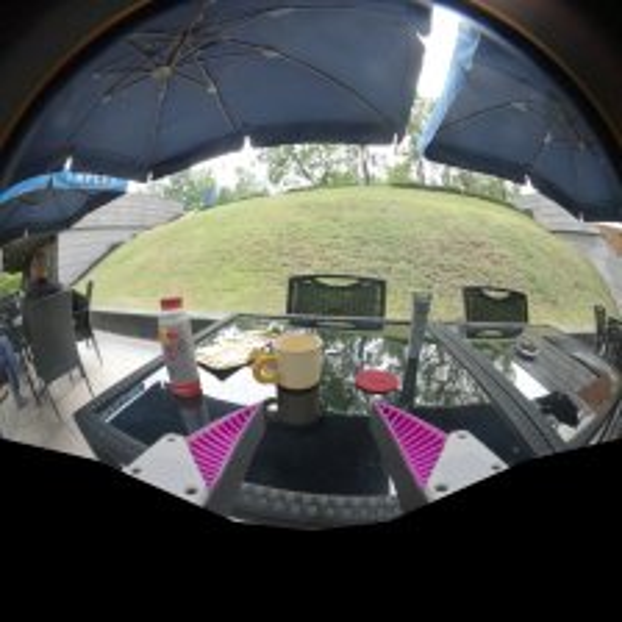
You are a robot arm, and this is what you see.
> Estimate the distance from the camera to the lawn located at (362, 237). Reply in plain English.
Estimated at 3.88 meters.
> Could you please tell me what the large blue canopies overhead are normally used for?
They are normally used to give shade and shelter from the sun or rain.
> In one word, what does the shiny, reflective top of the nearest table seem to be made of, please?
Glass
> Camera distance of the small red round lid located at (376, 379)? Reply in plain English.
About 0.46 meters.
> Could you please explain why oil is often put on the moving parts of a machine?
Oil reduces friction, so the parts move smoothly and wear out more slowly.
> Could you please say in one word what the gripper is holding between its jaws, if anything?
Nothing
